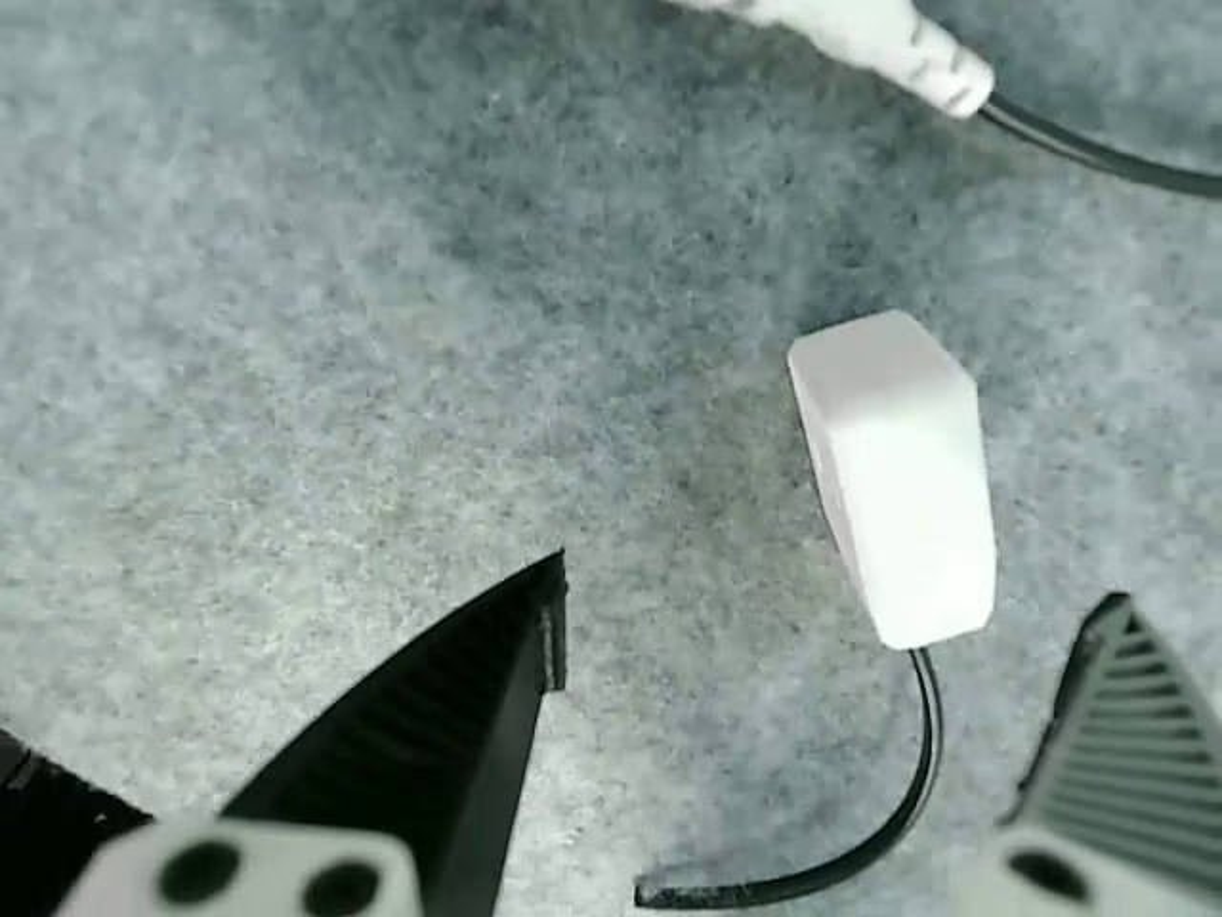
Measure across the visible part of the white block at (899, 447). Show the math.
Actual size ≈ 4.9 cm
Edge pixels: (867, 318), (947, 639)
Apparent size = √((947 − 867)² + (639 − 318)²) = 331 px
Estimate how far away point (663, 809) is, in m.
0.190
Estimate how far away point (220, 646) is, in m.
0.165
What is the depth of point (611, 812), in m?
0.191
